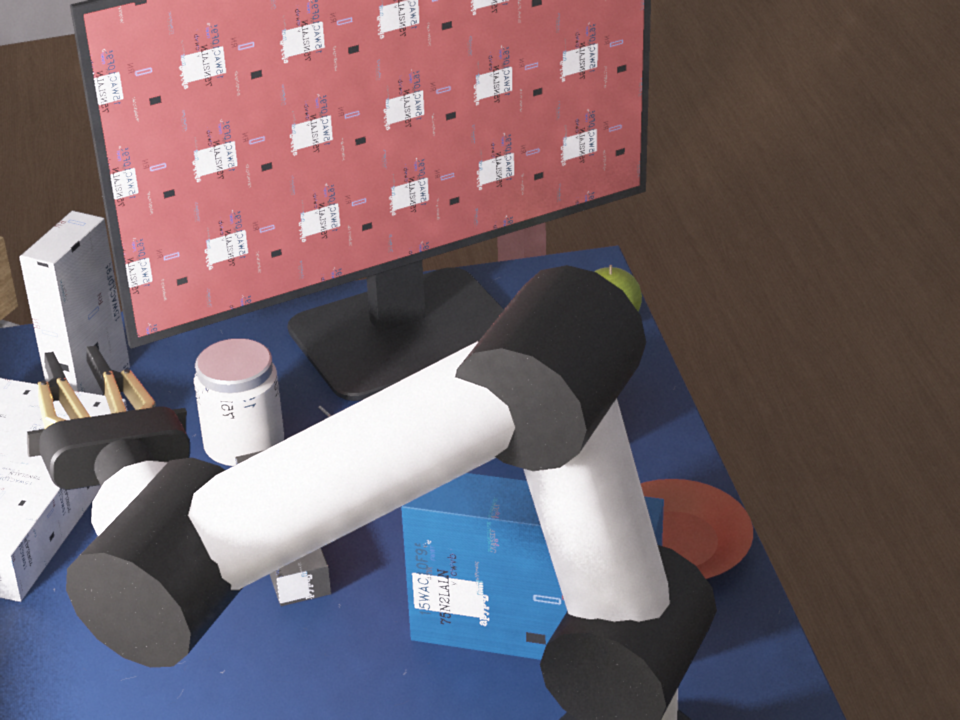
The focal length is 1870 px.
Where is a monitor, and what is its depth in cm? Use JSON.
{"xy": [350, 157], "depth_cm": 186.1}
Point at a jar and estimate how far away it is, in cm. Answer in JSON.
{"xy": [238, 399], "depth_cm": 179.4}
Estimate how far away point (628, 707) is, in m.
1.38
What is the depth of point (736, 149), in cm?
378.1
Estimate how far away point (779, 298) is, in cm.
335.1
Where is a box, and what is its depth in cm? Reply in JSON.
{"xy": [75, 298], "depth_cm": 186.2}
